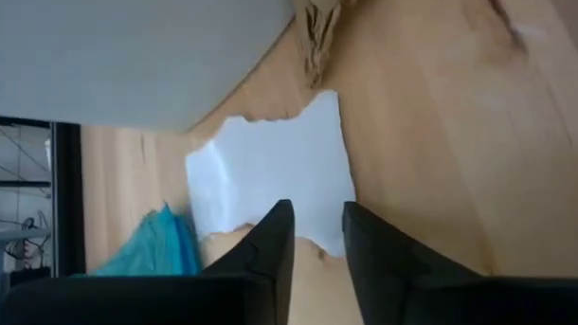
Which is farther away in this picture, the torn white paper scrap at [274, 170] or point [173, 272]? Point [173, 272].
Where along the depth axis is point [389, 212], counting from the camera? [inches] ~4.1in.
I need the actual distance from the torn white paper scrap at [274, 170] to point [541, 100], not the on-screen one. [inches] ~3.8in.
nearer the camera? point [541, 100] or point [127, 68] Point [541, 100].
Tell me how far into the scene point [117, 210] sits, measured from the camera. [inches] ~9.7in.
